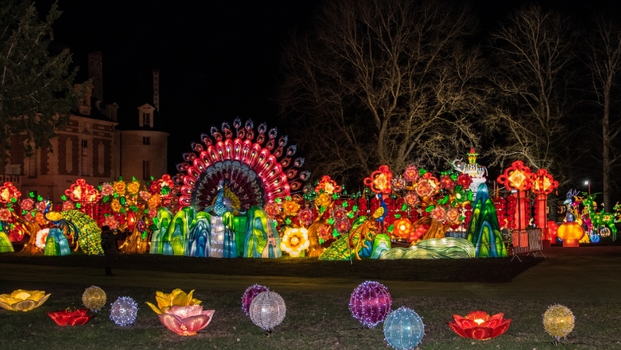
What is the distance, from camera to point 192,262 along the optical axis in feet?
81.6

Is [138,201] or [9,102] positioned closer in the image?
[9,102]

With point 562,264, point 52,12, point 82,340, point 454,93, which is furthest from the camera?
point 454,93

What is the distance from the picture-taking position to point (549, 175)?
3044 cm

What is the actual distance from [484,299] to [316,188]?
49.3ft

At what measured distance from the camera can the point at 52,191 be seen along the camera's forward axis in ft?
163

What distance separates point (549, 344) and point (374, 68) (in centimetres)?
2884

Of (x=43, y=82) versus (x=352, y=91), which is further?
(x=352, y=91)

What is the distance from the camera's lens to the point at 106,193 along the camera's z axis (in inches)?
1250

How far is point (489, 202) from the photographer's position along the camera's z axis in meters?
24.3

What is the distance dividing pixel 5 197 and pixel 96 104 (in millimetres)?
22995

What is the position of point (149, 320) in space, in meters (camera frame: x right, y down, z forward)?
(-2.60, 2.35, 12.54)

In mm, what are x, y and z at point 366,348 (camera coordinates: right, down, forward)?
(727, 2246, 10119)

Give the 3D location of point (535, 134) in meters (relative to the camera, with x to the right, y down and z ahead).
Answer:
(10.91, -1.98, 37.89)

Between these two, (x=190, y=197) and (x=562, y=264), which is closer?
(x=562, y=264)

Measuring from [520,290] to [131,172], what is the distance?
42.5 meters

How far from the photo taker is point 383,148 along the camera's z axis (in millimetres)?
37463

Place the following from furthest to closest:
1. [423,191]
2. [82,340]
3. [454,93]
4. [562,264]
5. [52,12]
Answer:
1. [454,93]
2. [423,191]
3. [562,264]
4. [52,12]
5. [82,340]

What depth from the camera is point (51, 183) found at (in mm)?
49612

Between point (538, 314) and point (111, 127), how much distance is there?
46.0m

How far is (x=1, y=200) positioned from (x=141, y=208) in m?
7.65

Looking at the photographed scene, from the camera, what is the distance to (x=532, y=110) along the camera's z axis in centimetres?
3807

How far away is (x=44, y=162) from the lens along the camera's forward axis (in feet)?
163
